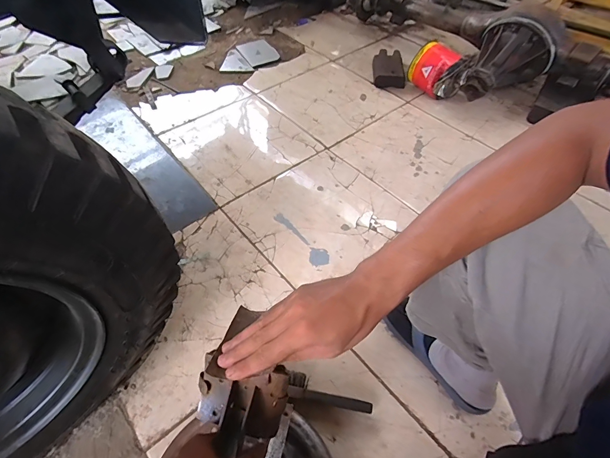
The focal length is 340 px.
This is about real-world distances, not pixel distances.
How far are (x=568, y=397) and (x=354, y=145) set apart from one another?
90.1 cm

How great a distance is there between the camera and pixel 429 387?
672 millimetres

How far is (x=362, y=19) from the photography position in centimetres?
171.8

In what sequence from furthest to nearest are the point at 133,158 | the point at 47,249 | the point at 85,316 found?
the point at 133,158
the point at 85,316
the point at 47,249

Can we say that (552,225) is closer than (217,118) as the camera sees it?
Yes

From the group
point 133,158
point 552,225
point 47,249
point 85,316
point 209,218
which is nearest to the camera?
point 47,249

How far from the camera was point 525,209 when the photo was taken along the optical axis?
1.035 feet

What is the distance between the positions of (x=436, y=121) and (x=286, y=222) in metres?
0.710

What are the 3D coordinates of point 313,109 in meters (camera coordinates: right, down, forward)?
(0.030, -0.438, 1.251)

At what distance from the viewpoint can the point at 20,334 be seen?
444mm

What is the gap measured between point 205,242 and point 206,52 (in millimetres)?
1042

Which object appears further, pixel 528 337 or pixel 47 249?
pixel 528 337

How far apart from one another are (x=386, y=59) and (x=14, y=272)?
146.6cm

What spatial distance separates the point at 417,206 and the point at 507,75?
2.222ft

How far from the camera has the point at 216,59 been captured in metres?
1.471

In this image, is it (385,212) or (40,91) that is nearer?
(385,212)

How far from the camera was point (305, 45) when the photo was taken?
5.159ft

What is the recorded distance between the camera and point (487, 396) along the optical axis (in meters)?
0.578

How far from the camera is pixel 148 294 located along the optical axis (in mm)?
490

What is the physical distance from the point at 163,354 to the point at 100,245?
432 mm

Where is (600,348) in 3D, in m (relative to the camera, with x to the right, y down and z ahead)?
(0.298, 0.120, 0.359)

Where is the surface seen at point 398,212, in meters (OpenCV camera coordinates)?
(0.259, -0.048, 0.965)

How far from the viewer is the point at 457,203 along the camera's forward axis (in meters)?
0.330
